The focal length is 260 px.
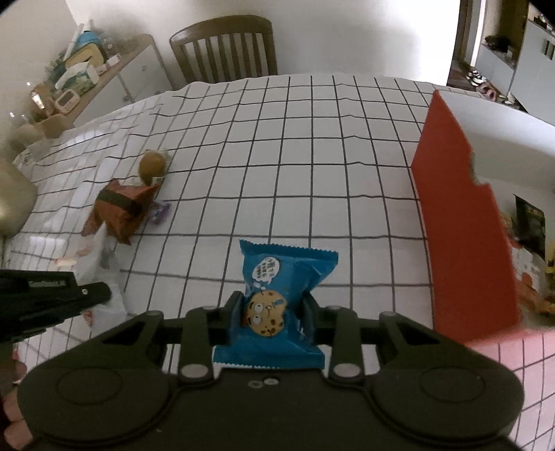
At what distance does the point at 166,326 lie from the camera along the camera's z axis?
8.4 centimetres

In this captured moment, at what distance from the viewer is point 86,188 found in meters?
0.344

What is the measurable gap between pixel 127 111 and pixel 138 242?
37.1cm

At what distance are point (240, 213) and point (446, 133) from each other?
216mm

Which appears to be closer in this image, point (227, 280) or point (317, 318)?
point (317, 318)

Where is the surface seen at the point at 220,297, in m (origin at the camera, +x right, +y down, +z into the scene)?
(-0.048, 0.055, 0.230)

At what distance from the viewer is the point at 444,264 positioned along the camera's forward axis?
0.182 meters

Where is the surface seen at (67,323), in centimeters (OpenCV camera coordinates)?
(-26.0, 10.8, 23.6)

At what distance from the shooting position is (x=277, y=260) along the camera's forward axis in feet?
0.436

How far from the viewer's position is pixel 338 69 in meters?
0.917

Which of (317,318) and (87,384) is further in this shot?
(317,318)

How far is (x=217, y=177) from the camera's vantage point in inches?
11.87

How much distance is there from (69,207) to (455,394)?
0.490 m

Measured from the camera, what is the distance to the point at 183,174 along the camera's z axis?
0.316m

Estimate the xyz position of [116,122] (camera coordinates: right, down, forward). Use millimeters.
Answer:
(-334, -245, 437)

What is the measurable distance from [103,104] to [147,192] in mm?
644

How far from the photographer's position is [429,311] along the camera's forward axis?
0.191 meters

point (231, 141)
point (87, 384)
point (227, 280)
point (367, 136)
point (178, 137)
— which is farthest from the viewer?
point (178, 137)

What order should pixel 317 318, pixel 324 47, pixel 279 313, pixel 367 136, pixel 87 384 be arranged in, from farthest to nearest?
pixel 324 47, pixel 367 136, pixel 279 313, pixel 317 318, pixel 87 384

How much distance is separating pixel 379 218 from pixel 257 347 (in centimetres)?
18.6

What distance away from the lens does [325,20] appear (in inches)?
28.35

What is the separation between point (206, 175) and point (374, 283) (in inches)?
8.99
